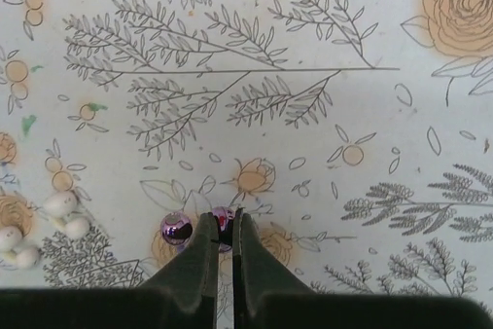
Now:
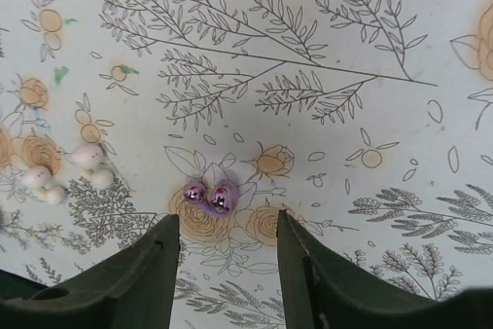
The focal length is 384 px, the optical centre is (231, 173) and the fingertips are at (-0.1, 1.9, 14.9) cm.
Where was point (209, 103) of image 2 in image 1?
[181, 127]
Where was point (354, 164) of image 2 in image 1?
[336, 165]
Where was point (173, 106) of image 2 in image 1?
[145, 136]
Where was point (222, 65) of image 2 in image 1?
[188, 86]
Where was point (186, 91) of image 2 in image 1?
[156, 118]
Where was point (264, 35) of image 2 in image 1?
[225, 49]
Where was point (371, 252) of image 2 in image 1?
[375, 261]
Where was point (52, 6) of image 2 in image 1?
[17, 56]
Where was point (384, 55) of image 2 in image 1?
[343, 49]
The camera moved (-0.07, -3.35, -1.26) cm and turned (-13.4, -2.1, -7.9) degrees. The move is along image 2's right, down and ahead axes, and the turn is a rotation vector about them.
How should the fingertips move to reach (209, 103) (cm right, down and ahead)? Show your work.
Same point in image 1: (181, 127)
Lens distortion: small
Corrected for the turn = (181, 127) rotated by (13.4, 2.1, 7.9) degrees = (206, 26)
Disparity in y = 26 - 103 = -77 px
Pixels from centre = 26 - 173 = -147 px
Depth = (focal length * move down - pixels from centre * move ahead) / disparity = (384 * (-3.35) - (-147) * (-1.26)) / (-77) = (-1286.4 - 185.22) / (-77) = -1471.62 / (-77) = 19.1 cm
Right of the camera = (x - centre x) * depth / focal length = (209 - 231) * 19.1 / 384 = -1.1 cm
Down from the camera = (y - centre y) * depth / focal length = (103 - 173) * 19.1 / 384 = -3.5 cm
Offset = (right, down, depth) - fingertips = (-1.1, -3.5, 19.1) - (-0.1, 1.9, 14.9) = (-1.0, -5.4, 4.2) cm
If I closed now, would that point be between the fingertips? no
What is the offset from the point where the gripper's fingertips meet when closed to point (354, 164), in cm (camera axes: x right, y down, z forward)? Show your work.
Same point in image 1: (336, 165)
Lens distortion: small
Corrected for the turn = (336, 165) rotated by (13.4, 2.1, 7.9) degrees = (361, 89)
Disparity in y = 89 - 164 = -75 px
Pixels from centre = 89 - 173 = -84 px
Depth = (focal length * move down - pixels from centre * move ahead) / disparity = (384 * (-3.35) - (-84) * (-1.26)) / (-75) = (-1286.4 - 105.84) / (-75) = -1392.24 / (-75) = 18.6 cm
Right of the camera = (x - centre x) * depth / focal length = (354 - 231) * 18.6 / 384 = 6.0 cm
Down from the camera = (y - centre y) * depth / focal length = (164 - 173) * 18.6 / 384 = -0.4 cm
Offset = (right, down, depth) - fingertips = (6.0, -0.4, 18.6) - (-0.1, 1.9, 14.9) = (6.1, -2.3, 3.7) cm
If I closed now, would that point be between the fingertips? no
